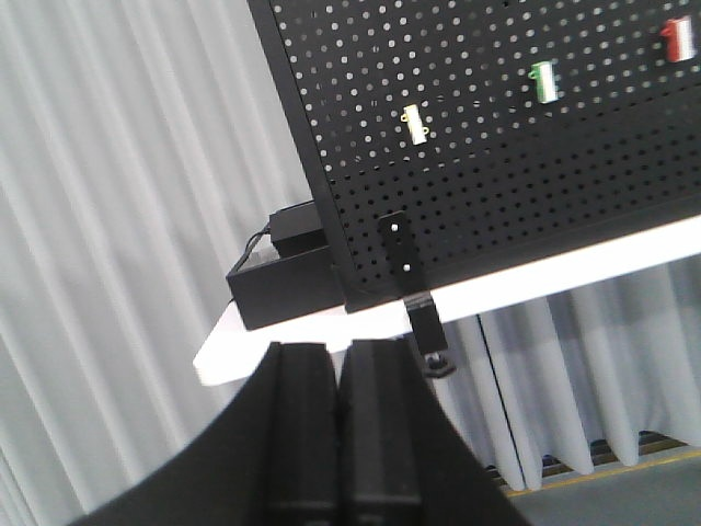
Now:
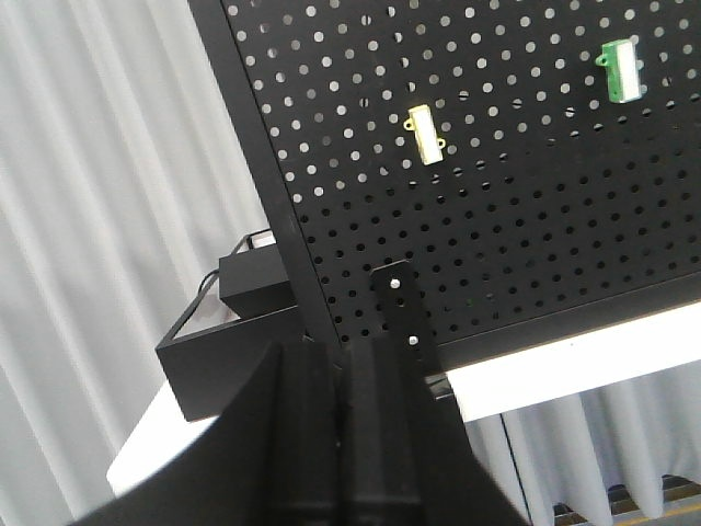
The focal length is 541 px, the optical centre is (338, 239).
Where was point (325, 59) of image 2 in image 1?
[348, 74]
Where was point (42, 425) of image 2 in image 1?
[98, 379]
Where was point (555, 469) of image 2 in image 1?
[543, 423]
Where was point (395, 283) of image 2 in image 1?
[395, 227]
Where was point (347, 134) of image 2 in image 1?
[362, 124]
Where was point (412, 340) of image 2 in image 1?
[406, 267]
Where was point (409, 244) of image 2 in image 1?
[404, 200]
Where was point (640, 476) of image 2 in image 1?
[617, 427]
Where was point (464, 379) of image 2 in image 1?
[444, 294]
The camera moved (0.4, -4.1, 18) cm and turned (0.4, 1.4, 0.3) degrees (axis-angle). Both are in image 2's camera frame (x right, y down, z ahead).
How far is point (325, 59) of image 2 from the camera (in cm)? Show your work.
Match in image 1: (348, 74)
Lens distortion: small
With the camera's turn undone = (348, 74) rotated by (-0.4, -1.4, -0.3) degrees = (334, 78)
Parallax in y = 78 - 59 = 19 px
Pixels from centre = 78 - 239 = -161 px
Depth = (focal length · move down - pixels from centre · move ahead) / parallax = (541 · (-4.1) - (-161) · 18) / 19 = (-2218.1 - (-2898)) / 19 = 679.9 / 19 = 35.8 cm
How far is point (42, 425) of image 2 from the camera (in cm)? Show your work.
Match in image 1: (98, 379)
Lens distortion: small
With the camera's turn undone = (98, 379) rotated by (-0.4, -1.4, -0.3) degrees = (82, 386)
Parallax in x = 82 - 42 = 40 px
Pixels from centre = 82 - 338 = -256 px
Depth = (focal length · move right - pixels from centre · move ahead) / parallax = (541 · 0.4 - (-256) · 18) / 40 = (216.4 - (-4608)) / 40 = 4824.4 / 40 = 120.6 cm
